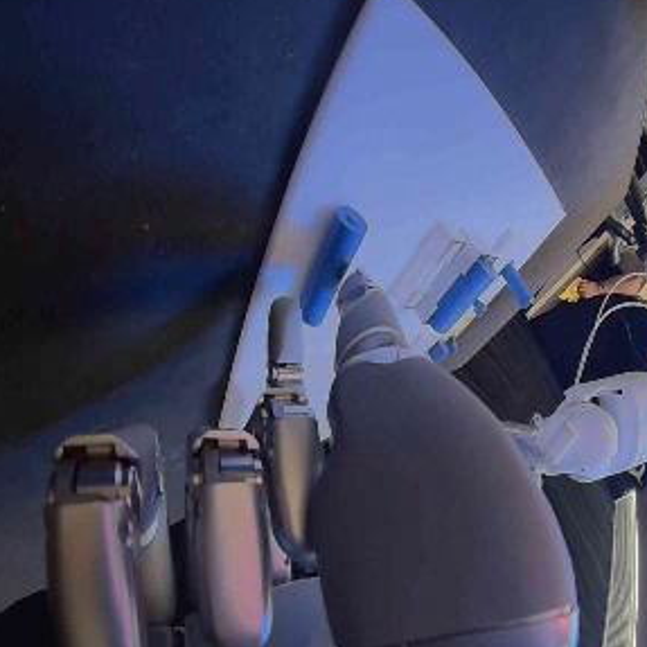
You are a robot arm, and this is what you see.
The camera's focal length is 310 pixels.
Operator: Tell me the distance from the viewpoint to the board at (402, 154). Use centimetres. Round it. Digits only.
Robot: 12
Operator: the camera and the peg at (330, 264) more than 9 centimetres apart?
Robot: yep
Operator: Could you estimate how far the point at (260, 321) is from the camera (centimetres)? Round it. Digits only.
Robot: 15
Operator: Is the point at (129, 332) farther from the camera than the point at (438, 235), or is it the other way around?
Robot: point at (438, 235)
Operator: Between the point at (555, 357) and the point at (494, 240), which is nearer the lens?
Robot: point at (494, 240)
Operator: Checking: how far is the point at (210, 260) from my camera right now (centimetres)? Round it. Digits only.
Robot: 11
